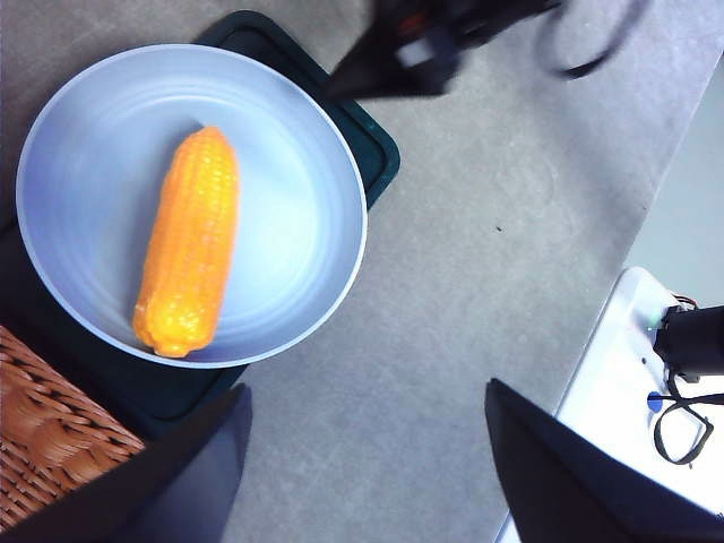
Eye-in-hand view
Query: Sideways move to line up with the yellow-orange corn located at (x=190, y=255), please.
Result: Left by 10.0 centimetres.
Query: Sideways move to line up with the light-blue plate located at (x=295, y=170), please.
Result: Left by 5.5 centimetres.
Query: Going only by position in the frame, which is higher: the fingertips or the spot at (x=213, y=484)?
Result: The fingertips.
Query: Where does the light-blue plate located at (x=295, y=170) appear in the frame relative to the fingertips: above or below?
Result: Above.
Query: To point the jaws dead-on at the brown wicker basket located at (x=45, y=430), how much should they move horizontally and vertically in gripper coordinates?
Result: Left by 16.1 centimetres and down by 9.2 centimetres.
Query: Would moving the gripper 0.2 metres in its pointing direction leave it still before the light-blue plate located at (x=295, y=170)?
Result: Yes.
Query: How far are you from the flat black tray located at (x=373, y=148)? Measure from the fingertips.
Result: 30.6 centimetres.
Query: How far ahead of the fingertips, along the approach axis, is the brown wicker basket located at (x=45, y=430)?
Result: 10.6 centimetres.
